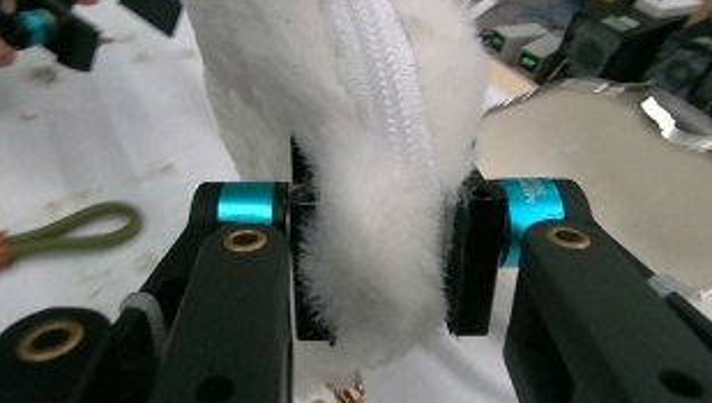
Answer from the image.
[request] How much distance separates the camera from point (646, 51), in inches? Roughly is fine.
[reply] 58 in
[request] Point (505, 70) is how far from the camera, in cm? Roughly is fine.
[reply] 49 cm
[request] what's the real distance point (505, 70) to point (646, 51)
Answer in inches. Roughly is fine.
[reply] 49 in
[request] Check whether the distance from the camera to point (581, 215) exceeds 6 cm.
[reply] yep
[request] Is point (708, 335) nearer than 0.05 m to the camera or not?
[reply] nope
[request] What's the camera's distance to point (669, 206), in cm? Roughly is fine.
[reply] 22 cm
